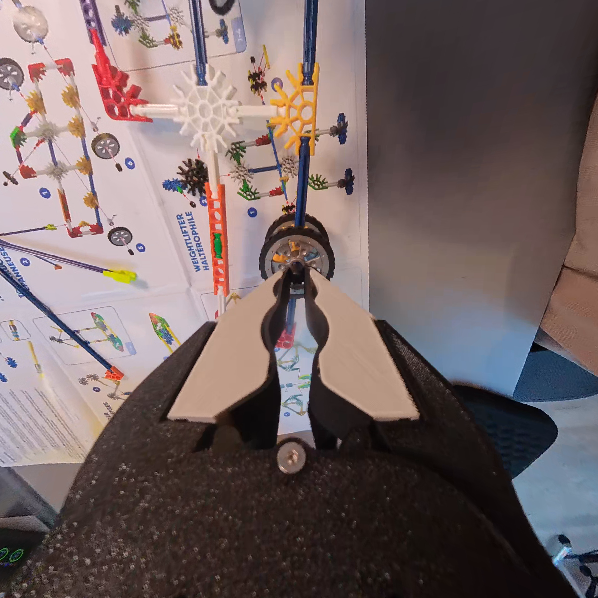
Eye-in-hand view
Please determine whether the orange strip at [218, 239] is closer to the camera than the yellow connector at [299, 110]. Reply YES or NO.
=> NO
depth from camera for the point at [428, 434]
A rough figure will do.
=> 6 centimetres
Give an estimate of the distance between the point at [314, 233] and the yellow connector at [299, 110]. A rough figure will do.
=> 6 centimetres
